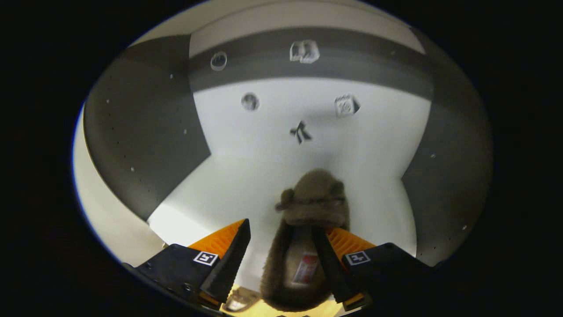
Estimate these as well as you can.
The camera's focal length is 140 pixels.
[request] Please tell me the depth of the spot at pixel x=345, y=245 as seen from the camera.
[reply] approx. 8.1 centimeters
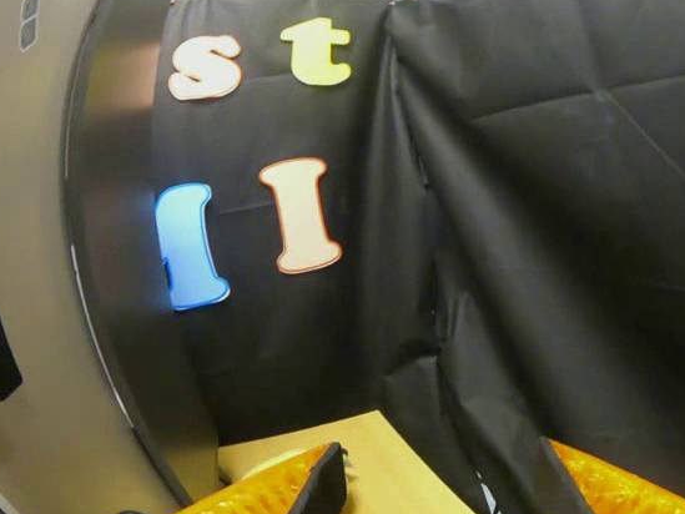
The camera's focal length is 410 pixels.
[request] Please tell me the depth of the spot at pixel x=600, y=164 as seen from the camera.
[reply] approx. 51.0 centimeters
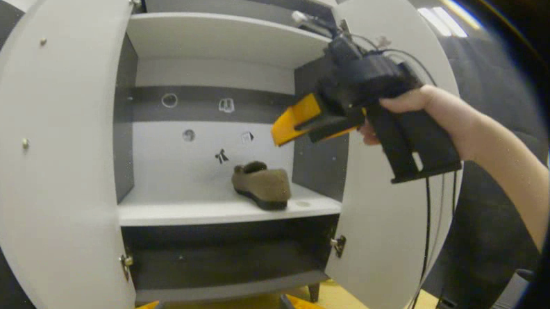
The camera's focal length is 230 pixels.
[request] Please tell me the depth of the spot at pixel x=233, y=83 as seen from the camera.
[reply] approx. 63.0 centimeters
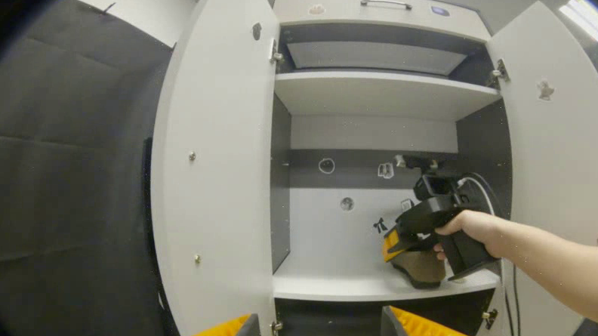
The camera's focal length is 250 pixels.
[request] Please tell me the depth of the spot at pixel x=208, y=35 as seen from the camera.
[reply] approx. 19.2 centimeters
